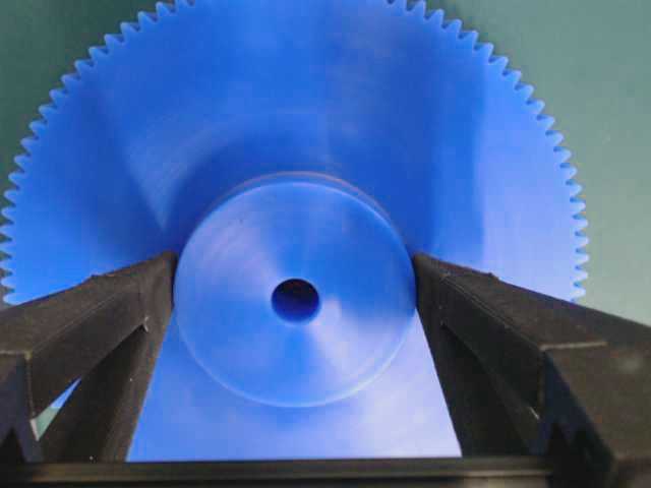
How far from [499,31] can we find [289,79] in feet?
0.19

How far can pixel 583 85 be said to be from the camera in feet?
0.57

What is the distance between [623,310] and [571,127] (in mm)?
60

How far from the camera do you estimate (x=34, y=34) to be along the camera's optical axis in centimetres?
16.8

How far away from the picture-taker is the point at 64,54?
6.63 inches

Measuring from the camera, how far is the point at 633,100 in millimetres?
176

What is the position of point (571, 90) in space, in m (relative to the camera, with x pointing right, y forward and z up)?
(0.070, 0.175, 0.040)

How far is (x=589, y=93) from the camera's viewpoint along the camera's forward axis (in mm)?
175

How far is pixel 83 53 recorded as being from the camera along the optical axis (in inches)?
6.59

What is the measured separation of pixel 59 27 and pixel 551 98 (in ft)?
0.43

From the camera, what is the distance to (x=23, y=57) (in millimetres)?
170

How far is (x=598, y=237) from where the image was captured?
188mm

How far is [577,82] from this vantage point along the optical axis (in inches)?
6.85

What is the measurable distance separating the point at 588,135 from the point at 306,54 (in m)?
0.08

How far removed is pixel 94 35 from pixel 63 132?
2.7 centimetres

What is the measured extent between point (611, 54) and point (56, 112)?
14.6 centimetres

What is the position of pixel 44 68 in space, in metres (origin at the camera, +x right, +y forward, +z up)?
(-0.071, 0.170, 0.045)

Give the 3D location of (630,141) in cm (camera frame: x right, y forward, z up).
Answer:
(8.8, 17.9, 2.7)
